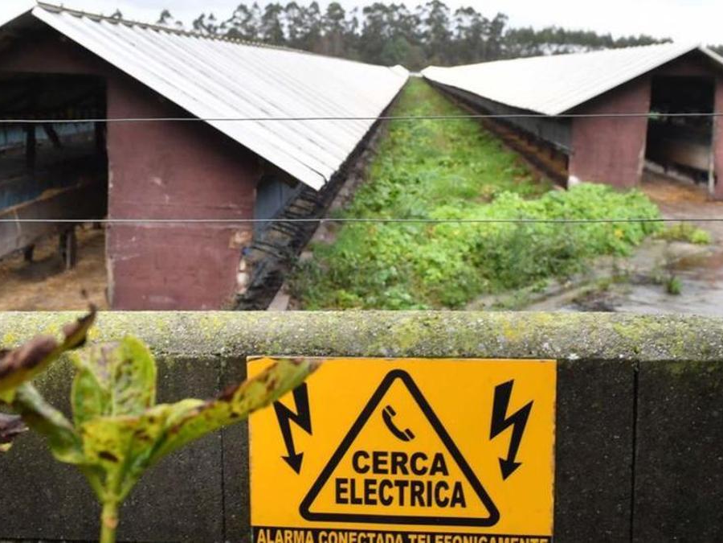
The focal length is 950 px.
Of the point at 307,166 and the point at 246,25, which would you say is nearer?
the point at 307,166

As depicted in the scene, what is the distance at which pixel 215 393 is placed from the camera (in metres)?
2.59

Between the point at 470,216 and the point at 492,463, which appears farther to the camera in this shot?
the point at 470,216

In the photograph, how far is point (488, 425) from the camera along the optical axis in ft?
8.32

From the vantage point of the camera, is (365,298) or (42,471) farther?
(365,298)

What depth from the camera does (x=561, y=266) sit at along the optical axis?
12122 millimetres

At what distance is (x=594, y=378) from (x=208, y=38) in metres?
16.3

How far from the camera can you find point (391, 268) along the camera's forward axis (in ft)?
36.3

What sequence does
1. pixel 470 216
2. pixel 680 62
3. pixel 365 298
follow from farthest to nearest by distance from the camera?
1. pixel 680 62
2. pixel 470 216
3. pixel 365 298

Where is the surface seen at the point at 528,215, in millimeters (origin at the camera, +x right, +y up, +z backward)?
(2615, 865, -14692)

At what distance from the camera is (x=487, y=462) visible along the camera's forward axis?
101 inches

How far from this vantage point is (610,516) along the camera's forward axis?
2.61 meters

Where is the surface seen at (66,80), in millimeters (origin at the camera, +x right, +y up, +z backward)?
(-3845, 2492, -12430)

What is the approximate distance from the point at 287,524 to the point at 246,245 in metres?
6.21

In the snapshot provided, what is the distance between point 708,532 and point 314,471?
110 centimetres

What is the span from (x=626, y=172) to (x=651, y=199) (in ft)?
4.80

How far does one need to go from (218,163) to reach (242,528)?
6.24 metres

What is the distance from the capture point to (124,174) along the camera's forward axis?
8900mm

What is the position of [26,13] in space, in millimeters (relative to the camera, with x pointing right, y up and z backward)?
(-2830, 2182, -8080)

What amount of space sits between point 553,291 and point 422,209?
152 inches

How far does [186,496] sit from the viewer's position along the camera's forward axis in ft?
8.86

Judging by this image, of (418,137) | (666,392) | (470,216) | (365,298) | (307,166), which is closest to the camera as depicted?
(666,392)

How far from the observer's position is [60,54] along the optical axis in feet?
28.6
